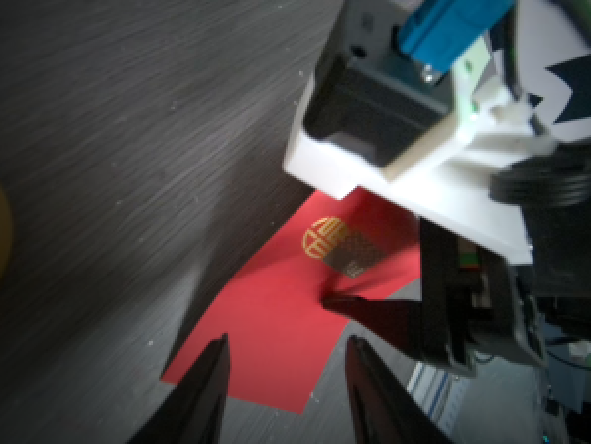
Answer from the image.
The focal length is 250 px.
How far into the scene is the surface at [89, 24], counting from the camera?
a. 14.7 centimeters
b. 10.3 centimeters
b
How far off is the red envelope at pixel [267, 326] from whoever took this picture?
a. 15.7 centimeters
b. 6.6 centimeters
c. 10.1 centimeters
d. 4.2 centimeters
a
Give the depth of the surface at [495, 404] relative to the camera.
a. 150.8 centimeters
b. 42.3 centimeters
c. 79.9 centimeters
b
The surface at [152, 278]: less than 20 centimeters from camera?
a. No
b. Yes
b
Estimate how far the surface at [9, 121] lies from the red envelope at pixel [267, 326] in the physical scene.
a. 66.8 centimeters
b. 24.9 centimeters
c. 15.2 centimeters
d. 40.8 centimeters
c
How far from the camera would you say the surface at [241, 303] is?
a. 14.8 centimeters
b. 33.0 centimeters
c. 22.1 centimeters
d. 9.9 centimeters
a
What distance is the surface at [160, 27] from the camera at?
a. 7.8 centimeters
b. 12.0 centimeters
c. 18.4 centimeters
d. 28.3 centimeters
b
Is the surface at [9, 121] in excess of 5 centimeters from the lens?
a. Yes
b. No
a
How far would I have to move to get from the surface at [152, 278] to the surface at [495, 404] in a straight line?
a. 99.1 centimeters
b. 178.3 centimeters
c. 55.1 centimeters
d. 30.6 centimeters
c
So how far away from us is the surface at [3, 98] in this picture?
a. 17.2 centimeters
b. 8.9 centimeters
b
